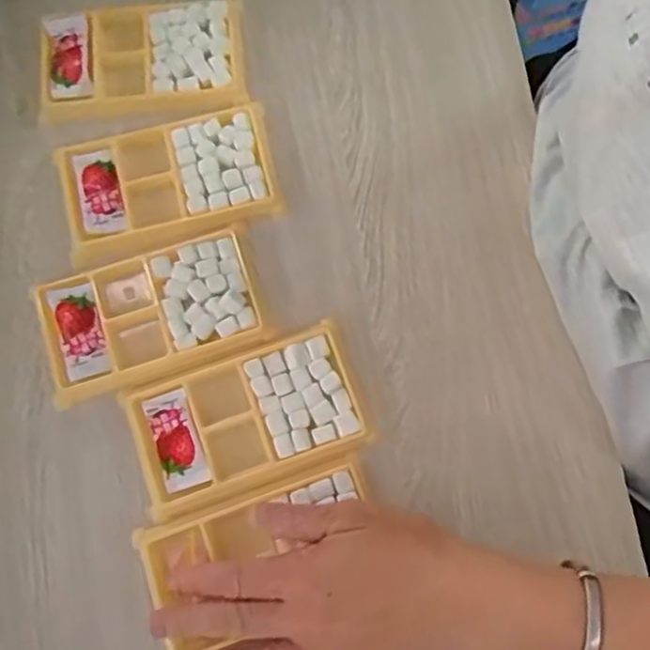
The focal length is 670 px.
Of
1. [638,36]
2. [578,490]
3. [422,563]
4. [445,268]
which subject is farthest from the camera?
[445,268]

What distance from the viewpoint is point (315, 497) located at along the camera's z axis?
0.375 m

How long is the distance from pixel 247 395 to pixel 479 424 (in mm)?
139

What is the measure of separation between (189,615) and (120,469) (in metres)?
0.096

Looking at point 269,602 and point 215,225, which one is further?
point 215,225

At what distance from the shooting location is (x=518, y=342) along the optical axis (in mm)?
410

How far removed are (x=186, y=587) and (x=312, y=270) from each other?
0.195 meters

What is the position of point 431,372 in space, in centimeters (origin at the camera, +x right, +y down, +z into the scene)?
(6.4, 2.9, 40.2)

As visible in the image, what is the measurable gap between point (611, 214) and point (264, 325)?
0.704 ft

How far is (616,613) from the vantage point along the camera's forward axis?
0.978ft

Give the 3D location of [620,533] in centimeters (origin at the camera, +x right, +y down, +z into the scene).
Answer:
(16.5, 11.7, 37.3)

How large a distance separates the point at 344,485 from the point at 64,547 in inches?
6.75

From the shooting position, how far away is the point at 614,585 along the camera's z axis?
31.4 cm

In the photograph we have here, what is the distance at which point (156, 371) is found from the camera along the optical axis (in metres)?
0.398

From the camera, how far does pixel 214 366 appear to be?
0.396 meters

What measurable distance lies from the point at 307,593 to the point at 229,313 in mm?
165

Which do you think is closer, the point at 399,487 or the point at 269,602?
the point at 269,602

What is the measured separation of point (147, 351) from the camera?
0.402 metres

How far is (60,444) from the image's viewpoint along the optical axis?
403mm

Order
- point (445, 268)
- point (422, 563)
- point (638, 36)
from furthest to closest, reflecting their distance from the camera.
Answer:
point (445, 268), point (422, 563), point (638, 36)

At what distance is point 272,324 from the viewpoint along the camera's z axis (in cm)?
40.1

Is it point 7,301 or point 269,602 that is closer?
point 269,602

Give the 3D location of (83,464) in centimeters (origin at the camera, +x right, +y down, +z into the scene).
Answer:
(-14.6, 8.4, 40.3)
